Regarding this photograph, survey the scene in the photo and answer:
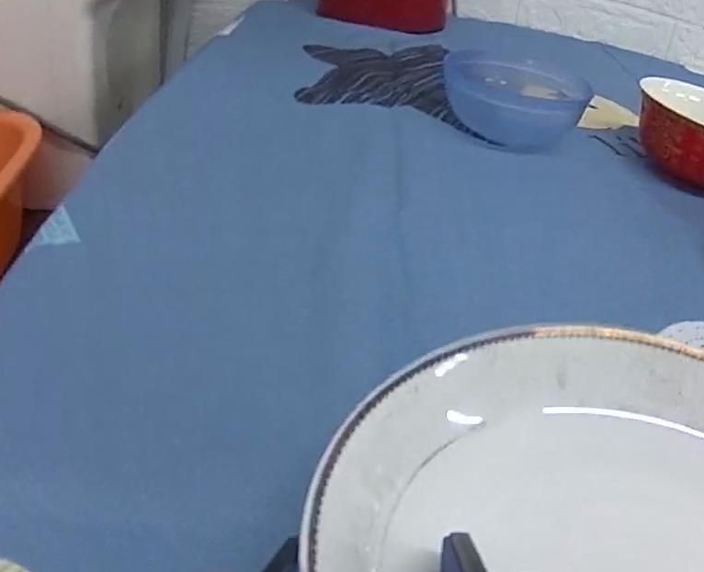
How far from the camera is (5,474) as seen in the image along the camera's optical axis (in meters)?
0.195

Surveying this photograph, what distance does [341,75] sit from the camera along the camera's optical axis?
51.3 cm

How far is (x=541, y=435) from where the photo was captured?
0.639 feet

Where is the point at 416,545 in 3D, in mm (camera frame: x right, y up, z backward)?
(16, -64, -160)

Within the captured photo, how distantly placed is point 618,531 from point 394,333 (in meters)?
0.122

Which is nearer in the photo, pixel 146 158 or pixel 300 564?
pixel 300 564

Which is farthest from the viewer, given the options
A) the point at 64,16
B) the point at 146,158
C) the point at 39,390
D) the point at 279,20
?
the point at 279,20

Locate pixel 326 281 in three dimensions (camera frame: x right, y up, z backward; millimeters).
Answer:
(-11, 2, -291)

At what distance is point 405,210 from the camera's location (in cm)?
34.7

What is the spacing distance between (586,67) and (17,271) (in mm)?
572

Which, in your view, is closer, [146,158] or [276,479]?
[276,479]

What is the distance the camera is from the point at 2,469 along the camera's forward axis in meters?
0.196

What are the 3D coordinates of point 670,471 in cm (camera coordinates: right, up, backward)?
(9.7, -5.5, -18.7)

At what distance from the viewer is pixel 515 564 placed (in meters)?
0.161

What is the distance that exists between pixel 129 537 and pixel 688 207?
37.8 centimetres

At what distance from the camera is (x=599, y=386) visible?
0.203m

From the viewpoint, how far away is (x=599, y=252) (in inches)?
13.32

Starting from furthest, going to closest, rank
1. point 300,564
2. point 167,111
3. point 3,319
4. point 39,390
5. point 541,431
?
point 167,111, point 3,319, point 39,390, point 541,431, point 300,564

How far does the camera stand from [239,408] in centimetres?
22.8

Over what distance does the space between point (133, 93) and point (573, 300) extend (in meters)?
0.601

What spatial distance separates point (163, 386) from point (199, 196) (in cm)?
13.7
